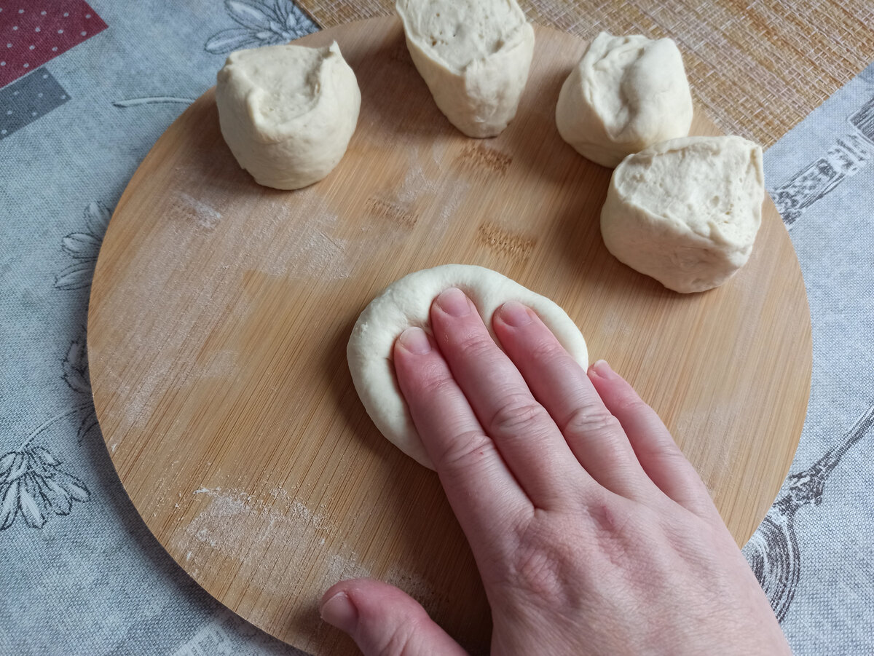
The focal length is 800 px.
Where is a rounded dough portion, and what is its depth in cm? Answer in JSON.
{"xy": [416, 311], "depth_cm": 27.0}
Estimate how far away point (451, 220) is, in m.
0.29
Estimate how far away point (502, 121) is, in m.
0.30
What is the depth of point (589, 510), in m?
0.23
